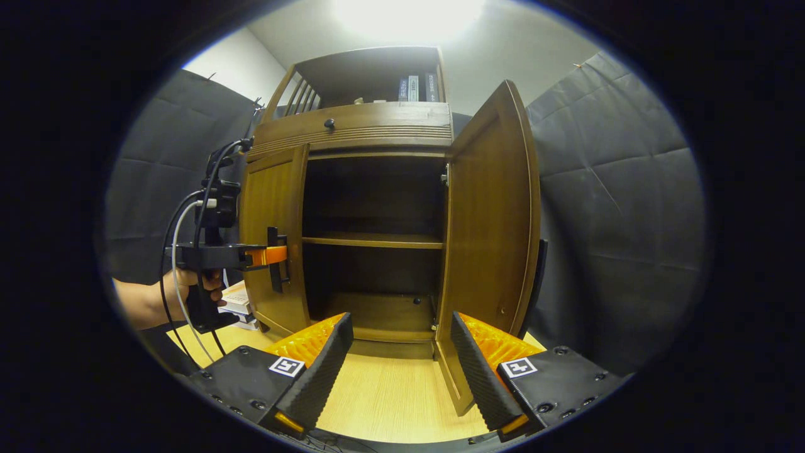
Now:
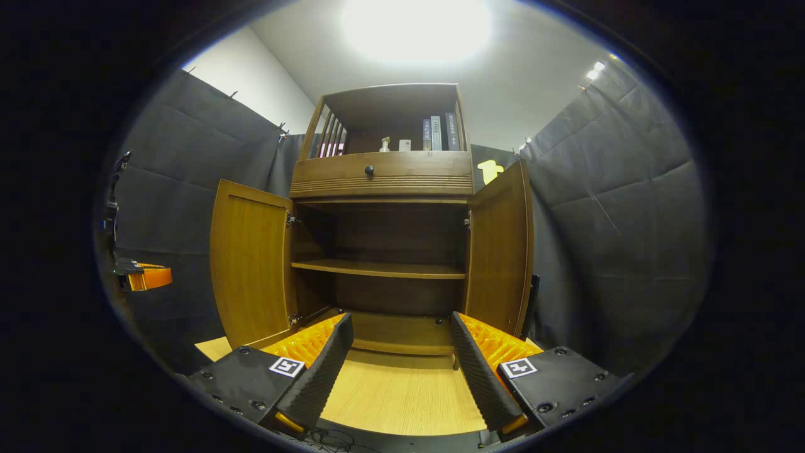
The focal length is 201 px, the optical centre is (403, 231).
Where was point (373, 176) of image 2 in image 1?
[335, 129]
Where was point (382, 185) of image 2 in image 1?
[344, 138]
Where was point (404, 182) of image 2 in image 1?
[369, 134]
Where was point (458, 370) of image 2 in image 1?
[440, 362]
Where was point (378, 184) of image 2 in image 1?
[340, 137]
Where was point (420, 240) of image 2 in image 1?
[394, 208]
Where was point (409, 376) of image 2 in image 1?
[381, 366]
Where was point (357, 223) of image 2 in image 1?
[325, 191]
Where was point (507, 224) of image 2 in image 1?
[495, 162]
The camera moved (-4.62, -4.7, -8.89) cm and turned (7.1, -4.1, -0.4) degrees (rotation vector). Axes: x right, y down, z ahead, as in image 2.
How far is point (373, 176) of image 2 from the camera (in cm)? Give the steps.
In image 1: (335, 129)
Lens distortion: too large to triangulate
Estimated depth ≈ 51.7 cm
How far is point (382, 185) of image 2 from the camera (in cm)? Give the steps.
In image 1: (344, 138)
Lens distortion: too large to triangulate
Estimated depth ≈ 51.0 cm
